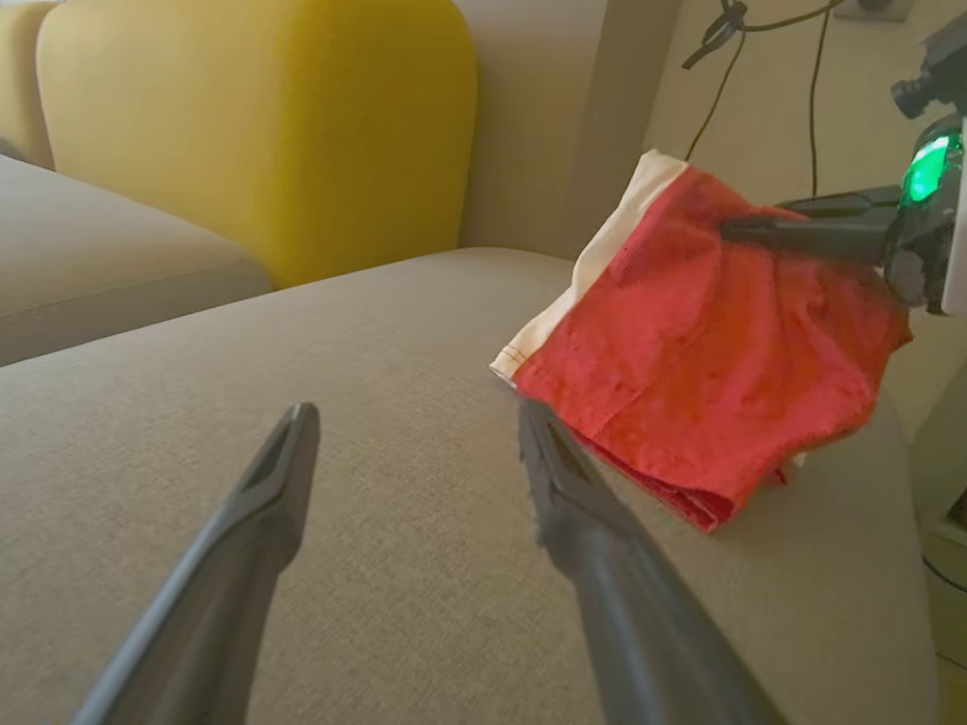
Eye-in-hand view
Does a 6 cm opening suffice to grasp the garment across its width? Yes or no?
no
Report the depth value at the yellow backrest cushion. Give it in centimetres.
64.5 cm
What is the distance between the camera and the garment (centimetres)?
26.3 cm
